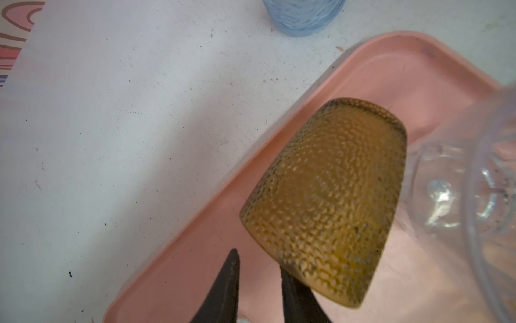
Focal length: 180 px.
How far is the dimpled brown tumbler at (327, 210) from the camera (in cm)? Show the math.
True size ≈ 8.3 cm
Edge pixels: (290, 274), (386, 110)
Size in pixels = √((386 - 290)² + (274 - 110)²) = 190 px
Distance = focal length · true size / size in pixels = 180 · 8.3 / 190 = 7.9 cm
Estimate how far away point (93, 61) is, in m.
0.240
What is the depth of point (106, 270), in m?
0.213
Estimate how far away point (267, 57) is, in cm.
16.2
